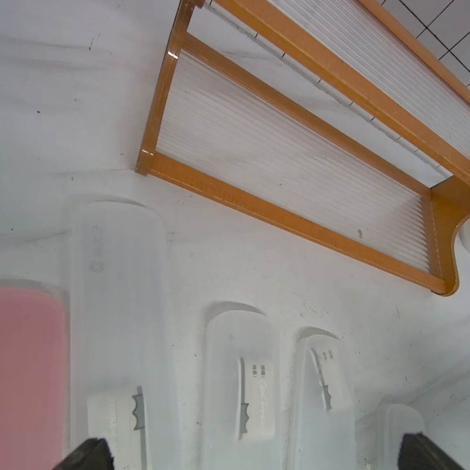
Query: Sweeping sideways from the photo's centre, which direction gets you to the edge without ever passing the labelled frosted case at [123, 386], right or left?
Result: right
Query: Would the labelled frosted case at [123, 386] be cut away before the middle if you cropped the photo bit by bit from its left side?
Result: yes
